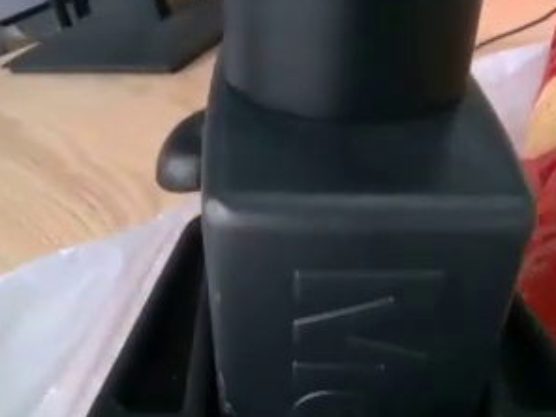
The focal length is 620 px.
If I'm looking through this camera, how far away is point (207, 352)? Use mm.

It's about 88 millimetres away.

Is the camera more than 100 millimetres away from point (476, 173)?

No.

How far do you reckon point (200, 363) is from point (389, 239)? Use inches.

I get 1.4 inches.

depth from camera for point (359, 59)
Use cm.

About 6.8 centimetres from the camera.

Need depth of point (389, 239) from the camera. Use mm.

I'd estimate 64 millimetres.

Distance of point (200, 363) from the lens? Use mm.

Looks like 85 millimetres.

